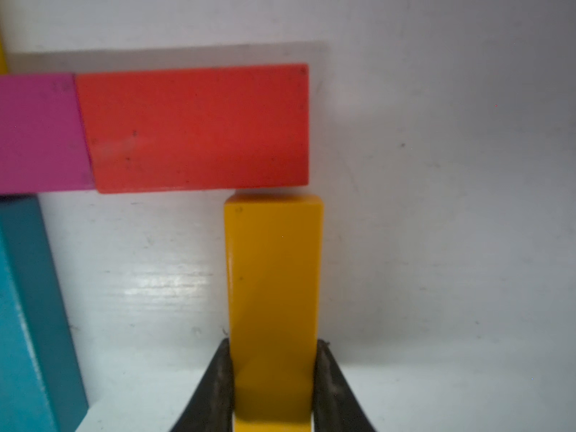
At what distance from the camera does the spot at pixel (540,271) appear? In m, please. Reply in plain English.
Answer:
The distance between the lens and the spot at pixel (540,271) is 0.100 m.
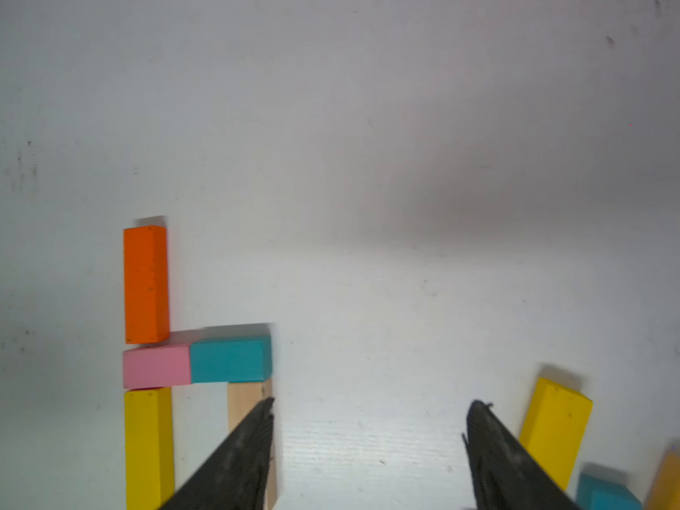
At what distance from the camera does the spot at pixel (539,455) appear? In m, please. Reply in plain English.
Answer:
The distance between the lens and the spot at pixel (539,455) is 0.176 m.
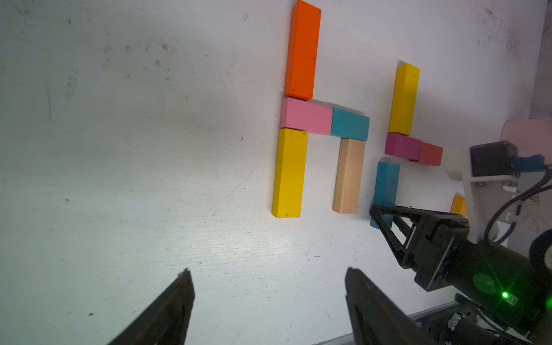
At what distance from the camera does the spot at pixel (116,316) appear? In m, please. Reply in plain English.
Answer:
The distance between the lens and the spot at pixel (116,316) is 0.168 m.
